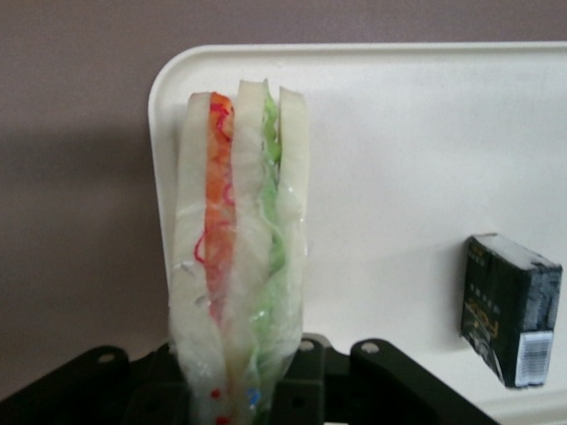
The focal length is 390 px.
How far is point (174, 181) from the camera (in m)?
0.215
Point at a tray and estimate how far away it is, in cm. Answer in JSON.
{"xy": [398, 164], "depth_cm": 23.2}
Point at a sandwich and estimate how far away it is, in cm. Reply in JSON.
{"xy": [238, 244], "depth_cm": 10.7}
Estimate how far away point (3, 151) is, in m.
0.206
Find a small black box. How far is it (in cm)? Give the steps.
Location: (508, 311)
Endpoints: (502, 383), (516, 244)
Apparent span = √((516 - 502)² + (383 - 244)²) = 140 px
Physical span ≈ 7.8 cm
Distance = focal length × physical span / apparent span = 390 × 7.8 / 140 = 21.7 cm
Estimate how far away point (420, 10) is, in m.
0.219
